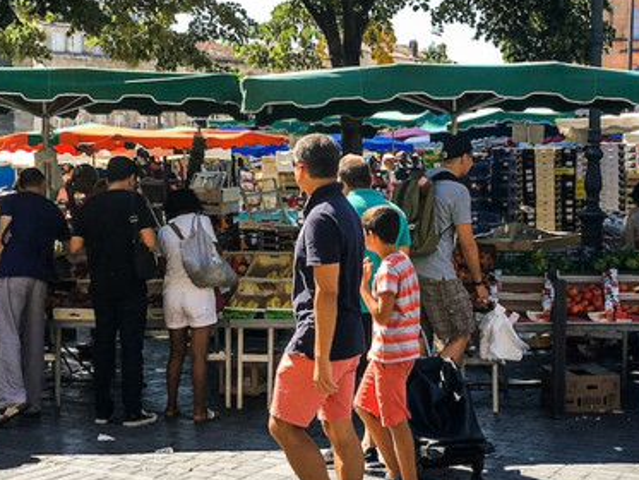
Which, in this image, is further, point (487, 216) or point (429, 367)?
point (487, 216)

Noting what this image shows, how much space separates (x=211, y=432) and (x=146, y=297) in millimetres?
1057

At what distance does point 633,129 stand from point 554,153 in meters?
1.17

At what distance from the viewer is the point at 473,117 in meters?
14.6

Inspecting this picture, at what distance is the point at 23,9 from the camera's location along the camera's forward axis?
1658cm

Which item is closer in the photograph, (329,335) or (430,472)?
(329,335)

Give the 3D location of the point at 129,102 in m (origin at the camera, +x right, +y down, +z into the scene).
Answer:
(-1.75, -1.28, 10.16)

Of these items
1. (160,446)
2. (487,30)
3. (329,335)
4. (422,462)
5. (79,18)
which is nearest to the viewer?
(329,335)

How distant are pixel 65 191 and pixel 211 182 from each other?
204 cm

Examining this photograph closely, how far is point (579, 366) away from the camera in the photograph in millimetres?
8480

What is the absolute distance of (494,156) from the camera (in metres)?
17.0

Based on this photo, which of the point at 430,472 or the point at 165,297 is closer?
the point at 430,472

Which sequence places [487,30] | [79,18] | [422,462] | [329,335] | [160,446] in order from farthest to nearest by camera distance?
[487,30]
[79,18]
[160,446]
[422,462]
[329,335]

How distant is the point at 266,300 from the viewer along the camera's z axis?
8297 mm

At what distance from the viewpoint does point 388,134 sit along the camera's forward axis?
1141 inches

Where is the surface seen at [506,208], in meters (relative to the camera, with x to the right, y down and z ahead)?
(2.81, -0.48, 16.36)

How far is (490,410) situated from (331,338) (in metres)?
3.72

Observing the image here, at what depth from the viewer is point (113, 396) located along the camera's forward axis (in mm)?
8741

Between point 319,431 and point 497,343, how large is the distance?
1.34 metres

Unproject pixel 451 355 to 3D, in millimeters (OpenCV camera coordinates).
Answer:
(843, 736, 6983)

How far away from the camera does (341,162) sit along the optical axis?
19.9 feet

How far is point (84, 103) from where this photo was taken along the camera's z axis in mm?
10249

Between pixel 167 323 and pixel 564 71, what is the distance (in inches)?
139
